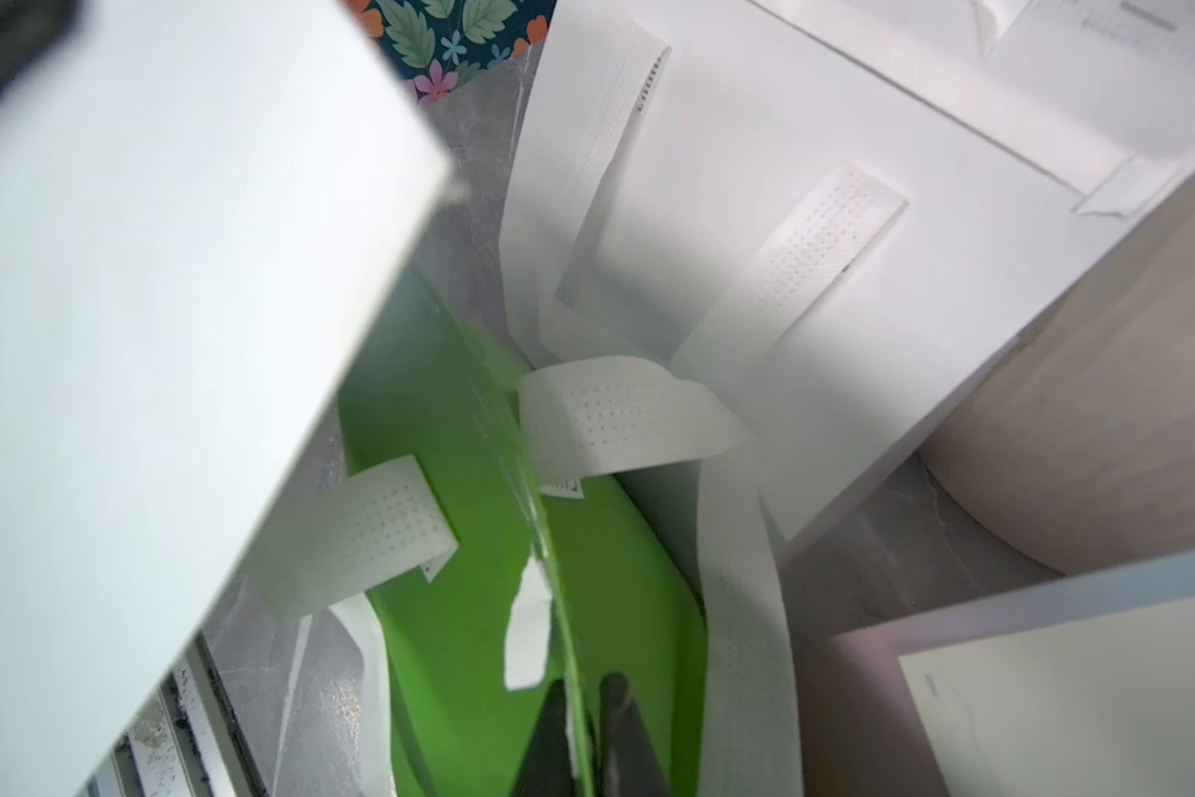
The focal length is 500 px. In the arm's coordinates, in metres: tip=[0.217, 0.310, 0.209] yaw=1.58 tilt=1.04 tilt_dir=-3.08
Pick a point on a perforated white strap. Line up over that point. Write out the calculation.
Perforated white strap: at (841, 218)
Spot straight below the gripper: (577, 704)
Error right in the image ≈ 0.080 m
Error up in the image ≈ 0.123 m
Image right, in the arm's axes = (cos(yaw), sin(yaw)) = (cos(1.58), sin(1.58)) = (-0.009, 1.000)
Image up, in the arm's axes = (-sin(yaw), cos(yaw)) = (-1.000, -0.009)
Move = error right × image right + error up × image up = 0.080 × (-0.009, 1.000) + 0.123 × (-1.000, -0.009) = (-0.124, 0.079) m
Target = tip + move = (0.217, 0.310) + (-0.124, 0.079) = (0.093, 0.389) m
Length of the move = √((-0.124)² + 0.079²) = 0.147 m
Lined up before moving (within 0.02 m)? 0.147 ≥ 0.02, so no
